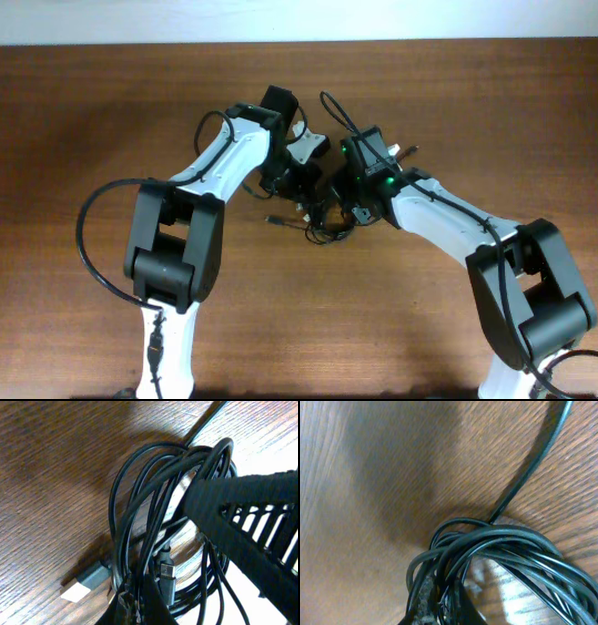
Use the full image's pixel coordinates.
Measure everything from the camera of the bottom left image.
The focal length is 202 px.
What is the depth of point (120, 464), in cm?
10.5
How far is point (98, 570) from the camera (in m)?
0.114
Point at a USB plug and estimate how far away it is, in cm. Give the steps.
Pixel: (83, 583)
Edges: (63, 599), (105, 568)
Size in pixels = √((105 - 63)² + (599 - 568)²) = 52 px
Actual size ≈ 2.9 cm
Depth = focal length × actual size / size in pixels = 202 × 2.9 / 52 = 11.3 cm
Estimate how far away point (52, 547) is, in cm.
10.2
